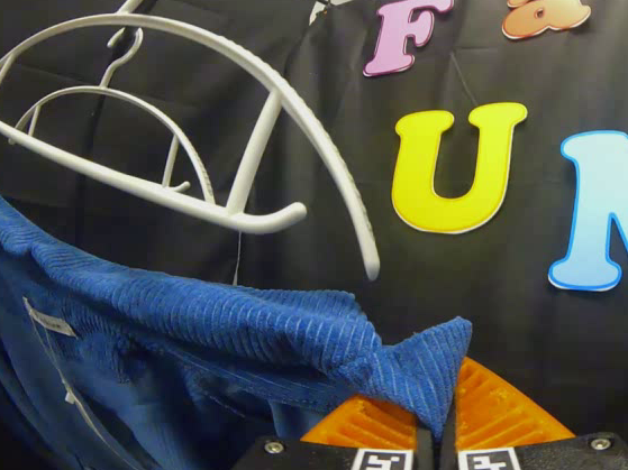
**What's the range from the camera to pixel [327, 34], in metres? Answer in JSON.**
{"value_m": 1.102}

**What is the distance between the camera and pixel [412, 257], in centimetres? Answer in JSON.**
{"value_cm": 68.5}

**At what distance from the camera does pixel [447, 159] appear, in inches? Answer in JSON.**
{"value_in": 26.5}

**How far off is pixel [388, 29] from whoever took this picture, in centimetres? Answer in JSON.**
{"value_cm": 90.9}

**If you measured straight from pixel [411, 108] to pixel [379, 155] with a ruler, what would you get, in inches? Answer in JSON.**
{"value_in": 5.9}

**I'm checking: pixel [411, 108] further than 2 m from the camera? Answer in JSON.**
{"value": false}

